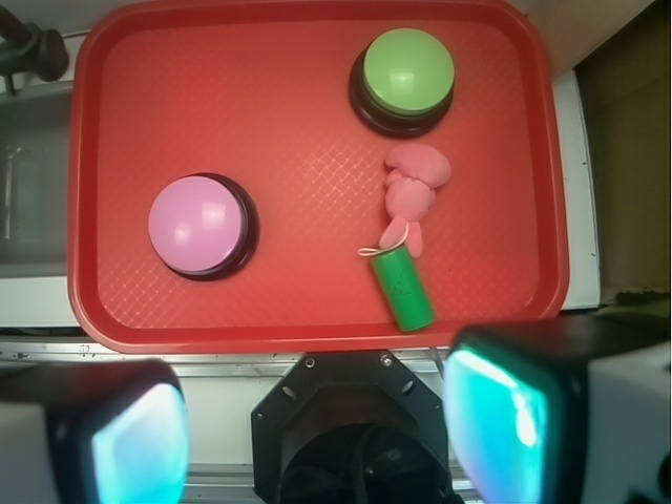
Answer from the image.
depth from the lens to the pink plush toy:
254 mm
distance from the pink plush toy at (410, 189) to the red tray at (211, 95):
185 mm
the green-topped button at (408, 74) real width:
71 mm
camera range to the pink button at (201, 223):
252 mm
